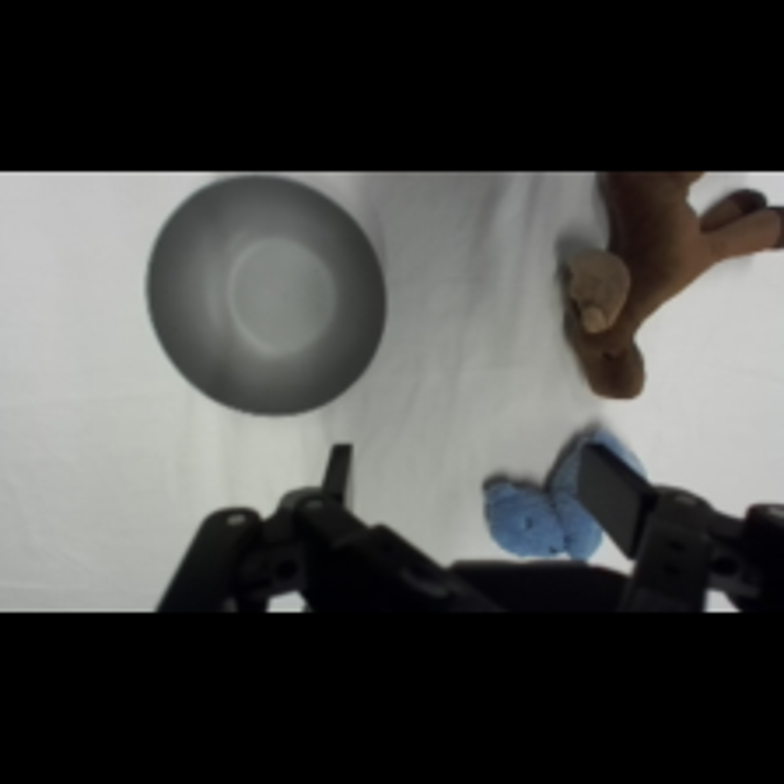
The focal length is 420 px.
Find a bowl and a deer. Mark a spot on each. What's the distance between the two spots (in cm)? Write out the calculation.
Bowl: at (267, 292), depth ≈ 36.3 cm
Deer: at (656, 264), depth ≈ 31.6 cm
Offset in the image plane ≈ 30.4 cm
Depth offset = 36.3 − 31.6 = 4.7 cm
Distance = √(offset in the image plane² + depth offset²) = √(30.4² + 4.7²) = 30.8 cm
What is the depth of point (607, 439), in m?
0.38
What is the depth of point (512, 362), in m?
0.39
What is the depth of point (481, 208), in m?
0.35
